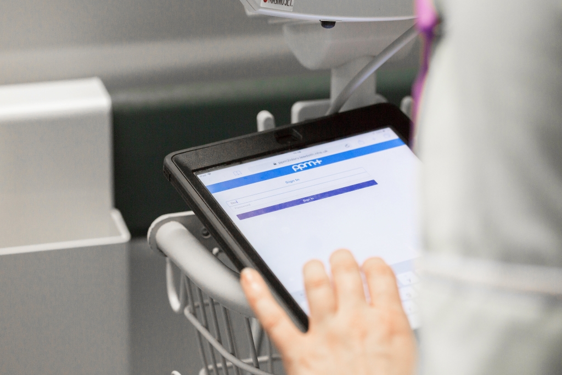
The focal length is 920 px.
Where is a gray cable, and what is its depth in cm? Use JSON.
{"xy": [371, 68], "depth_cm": 69.9}
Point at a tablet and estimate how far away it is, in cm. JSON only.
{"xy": [308, 197], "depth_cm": 64.0}
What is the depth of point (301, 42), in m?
0.744
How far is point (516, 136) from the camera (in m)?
0.353
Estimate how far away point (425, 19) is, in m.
0.365
